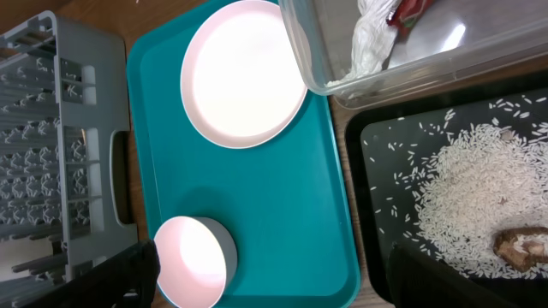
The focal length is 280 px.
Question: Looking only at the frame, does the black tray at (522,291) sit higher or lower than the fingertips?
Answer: The black tray at (522,291) is lower in the frame.

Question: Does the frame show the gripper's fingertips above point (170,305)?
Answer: Yes.

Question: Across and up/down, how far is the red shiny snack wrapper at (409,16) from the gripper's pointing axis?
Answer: The gripper should go 13.0 cm to the right and 8.0 cm up.

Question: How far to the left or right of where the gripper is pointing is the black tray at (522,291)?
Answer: My estimate is 22.3 cm to the right.

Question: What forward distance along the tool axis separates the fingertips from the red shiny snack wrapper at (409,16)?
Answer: Around 22.2 cm forward.

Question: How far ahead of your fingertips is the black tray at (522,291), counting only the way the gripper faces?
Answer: It's 10.2 cm.

